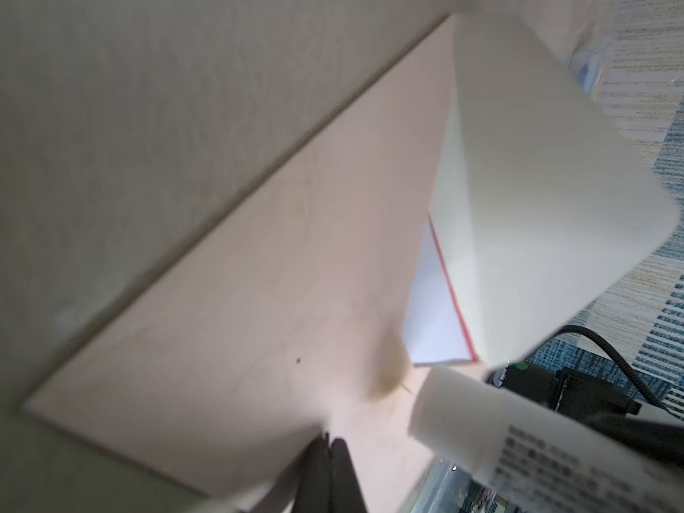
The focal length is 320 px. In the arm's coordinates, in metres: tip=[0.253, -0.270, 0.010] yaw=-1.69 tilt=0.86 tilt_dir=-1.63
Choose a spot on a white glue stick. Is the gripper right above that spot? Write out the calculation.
White glue stick: pixel (609, 495)
Where the gripper would land: (322, 456)
Gap right in the picture ≈ 0.026 m
Gap up in the picture ≈ 0.014 m (as if seen from straight overhead; perspective puts the point's pixel below the landing spot)
Picture right, in the arm's axes = (cos(yaw), sin(yaw)) = (cos(-1.69), sin(-1.69)) = (-0.119, -0.993)
Picture up, in the arm's axes = (-sin(yaw), cos(yaw)) = (0.993, -0.119)
Move = gap right · picture right + gap up · picture up = 0.026 · (-0.119, -0.993) + 0.014 · (0.993, -0.119) = (0.011, -0.027) m
Target = tip + move = (0.253, -0.270) + (0.011, -0.027) = (0.264, -0.297) m
Distance to move = √(0.011² + (-0.027)²) = 0.029 m
Lined up (within 0.02 m)? 0.029 ≥ 0.02, so no
